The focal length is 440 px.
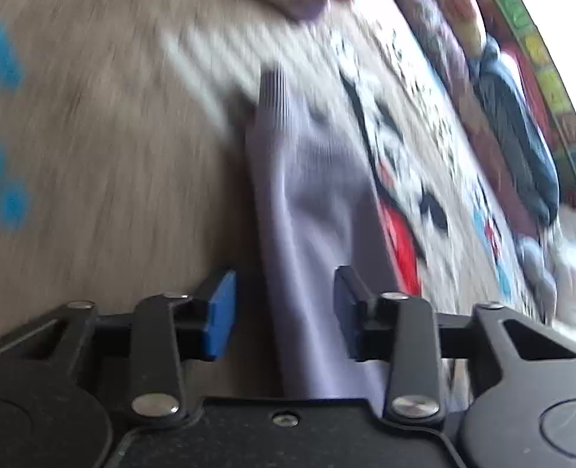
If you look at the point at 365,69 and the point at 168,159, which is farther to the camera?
the point at 365,69

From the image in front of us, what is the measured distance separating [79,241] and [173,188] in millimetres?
46

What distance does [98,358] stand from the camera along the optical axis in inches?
3.37

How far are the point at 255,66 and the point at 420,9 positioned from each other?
40.50 inches

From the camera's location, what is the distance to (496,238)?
0.823 meters

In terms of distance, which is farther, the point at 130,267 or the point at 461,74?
the point at 461,74

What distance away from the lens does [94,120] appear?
13.1 centimetres

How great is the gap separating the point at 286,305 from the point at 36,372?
0.310ft

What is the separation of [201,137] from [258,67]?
0.089 metres

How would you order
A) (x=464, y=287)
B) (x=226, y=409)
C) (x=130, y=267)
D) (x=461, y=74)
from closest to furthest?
1. (x=226, y=409)
2. (x=130, y=267)
3. (x=464, y=287)
4. (x=461, y=74)

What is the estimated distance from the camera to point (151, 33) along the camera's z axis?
170mm

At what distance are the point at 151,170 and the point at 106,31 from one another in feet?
0.198

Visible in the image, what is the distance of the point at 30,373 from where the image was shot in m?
0.065

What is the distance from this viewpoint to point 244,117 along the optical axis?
0.209 metres

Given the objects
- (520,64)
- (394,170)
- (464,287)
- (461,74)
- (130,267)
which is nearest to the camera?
(130,267)

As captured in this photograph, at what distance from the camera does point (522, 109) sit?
1130 mm

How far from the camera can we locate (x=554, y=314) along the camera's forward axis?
1072 mm

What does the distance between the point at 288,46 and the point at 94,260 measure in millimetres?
234

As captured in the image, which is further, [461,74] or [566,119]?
[566,119]

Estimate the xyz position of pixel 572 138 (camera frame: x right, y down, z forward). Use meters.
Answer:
(1.136, -0.343, 1.451)

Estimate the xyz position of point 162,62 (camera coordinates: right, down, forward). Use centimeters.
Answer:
(-5.3, -7.1, 17.0)

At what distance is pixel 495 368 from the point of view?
74mm

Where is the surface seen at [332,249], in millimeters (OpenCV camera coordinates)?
(20, 7, 199)
